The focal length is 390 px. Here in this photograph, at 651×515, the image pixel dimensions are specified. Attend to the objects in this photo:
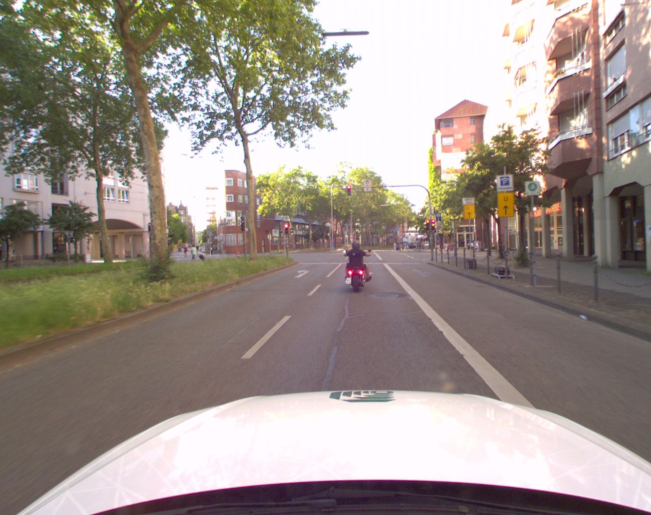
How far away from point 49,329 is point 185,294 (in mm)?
4671

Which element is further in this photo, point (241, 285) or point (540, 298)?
point (241, 285)

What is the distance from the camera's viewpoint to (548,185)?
80.1 feet

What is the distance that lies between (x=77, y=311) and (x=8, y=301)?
114 centimetres

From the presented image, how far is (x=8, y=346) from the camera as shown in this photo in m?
5.86

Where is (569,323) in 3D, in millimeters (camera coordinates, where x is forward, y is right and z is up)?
(6872, 4493, -1192)

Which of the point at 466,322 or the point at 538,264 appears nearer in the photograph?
the point at 466,322

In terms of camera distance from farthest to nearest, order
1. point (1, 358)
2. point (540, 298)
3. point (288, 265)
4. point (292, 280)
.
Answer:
1. point (288, 265)
2. point (292, 280)
3. point (540, 298)
4. point (1, 358)

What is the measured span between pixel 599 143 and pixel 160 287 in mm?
18235

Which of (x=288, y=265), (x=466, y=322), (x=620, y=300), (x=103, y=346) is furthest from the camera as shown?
(x=288, y=265)

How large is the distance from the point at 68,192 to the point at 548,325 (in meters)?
51.5

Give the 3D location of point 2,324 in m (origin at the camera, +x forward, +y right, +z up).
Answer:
(6.37, -4.82, -0.98)

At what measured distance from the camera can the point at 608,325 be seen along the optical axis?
21.7 feet

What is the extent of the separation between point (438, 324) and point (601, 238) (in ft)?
45.7

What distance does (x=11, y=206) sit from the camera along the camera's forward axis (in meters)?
40.2

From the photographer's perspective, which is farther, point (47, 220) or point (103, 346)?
point (47, 220)

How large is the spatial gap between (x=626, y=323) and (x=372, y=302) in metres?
5.35

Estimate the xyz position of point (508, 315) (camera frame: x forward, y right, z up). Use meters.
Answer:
(7.68, 3.73, -1.15)

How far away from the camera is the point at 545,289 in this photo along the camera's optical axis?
10.4m

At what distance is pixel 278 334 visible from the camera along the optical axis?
22.2ft

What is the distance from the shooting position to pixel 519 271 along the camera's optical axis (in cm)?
1596

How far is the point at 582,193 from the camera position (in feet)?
81.5

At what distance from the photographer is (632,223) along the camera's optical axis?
741 inches
